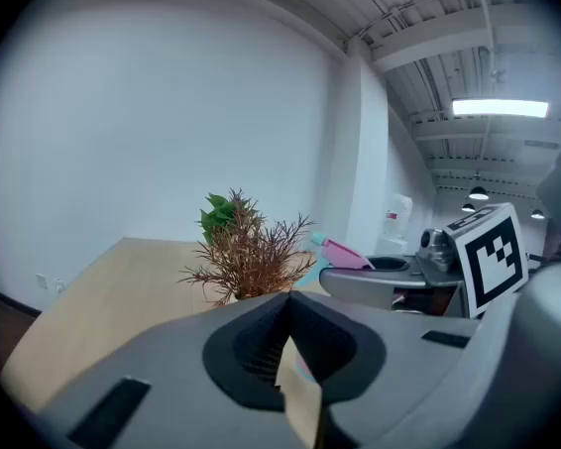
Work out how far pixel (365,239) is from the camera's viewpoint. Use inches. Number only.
44.8

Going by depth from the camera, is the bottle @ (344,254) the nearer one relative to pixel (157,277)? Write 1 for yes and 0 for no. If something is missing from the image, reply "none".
1

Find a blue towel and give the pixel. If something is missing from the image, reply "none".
none

